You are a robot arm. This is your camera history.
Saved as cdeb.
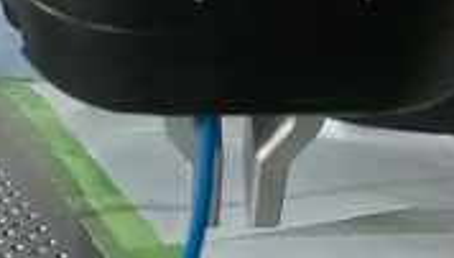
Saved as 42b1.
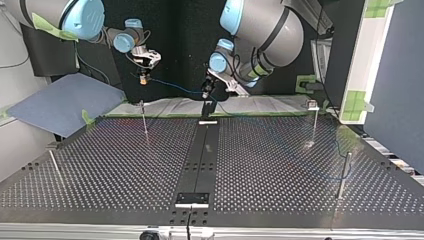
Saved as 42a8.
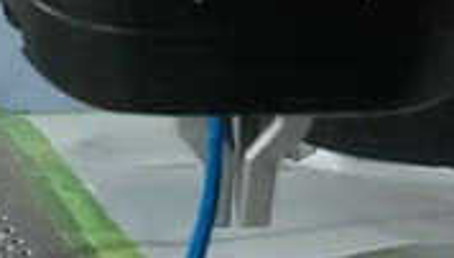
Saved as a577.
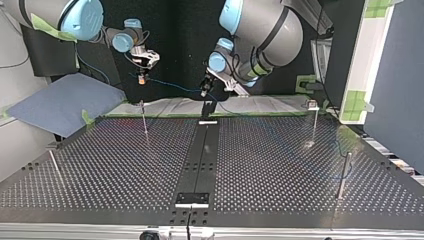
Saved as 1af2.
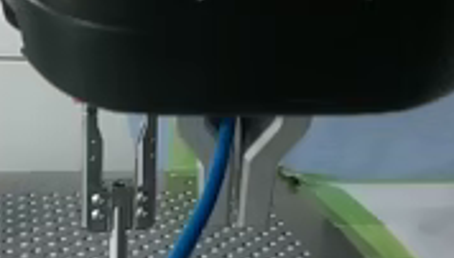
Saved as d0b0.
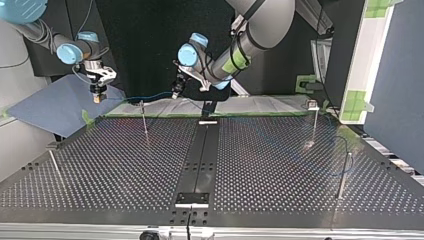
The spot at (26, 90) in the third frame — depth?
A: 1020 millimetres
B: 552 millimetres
A
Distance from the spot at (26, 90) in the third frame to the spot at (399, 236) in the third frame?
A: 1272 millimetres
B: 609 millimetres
B
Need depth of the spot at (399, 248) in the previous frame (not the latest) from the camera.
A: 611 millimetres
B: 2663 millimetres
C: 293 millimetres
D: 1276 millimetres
A
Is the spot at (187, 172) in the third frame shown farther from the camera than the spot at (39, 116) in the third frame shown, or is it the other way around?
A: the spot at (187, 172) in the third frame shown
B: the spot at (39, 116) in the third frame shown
B
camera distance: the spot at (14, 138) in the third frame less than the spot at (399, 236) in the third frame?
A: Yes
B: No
B
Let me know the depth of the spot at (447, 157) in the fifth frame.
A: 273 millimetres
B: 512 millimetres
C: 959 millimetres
C
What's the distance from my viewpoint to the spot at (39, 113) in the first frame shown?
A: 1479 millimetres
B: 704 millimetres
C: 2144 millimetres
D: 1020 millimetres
B
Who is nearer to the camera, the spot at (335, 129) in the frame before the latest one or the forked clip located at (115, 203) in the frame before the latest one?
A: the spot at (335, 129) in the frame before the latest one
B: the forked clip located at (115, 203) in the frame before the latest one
B
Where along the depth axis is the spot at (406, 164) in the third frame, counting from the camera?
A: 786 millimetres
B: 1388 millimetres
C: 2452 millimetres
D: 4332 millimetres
A
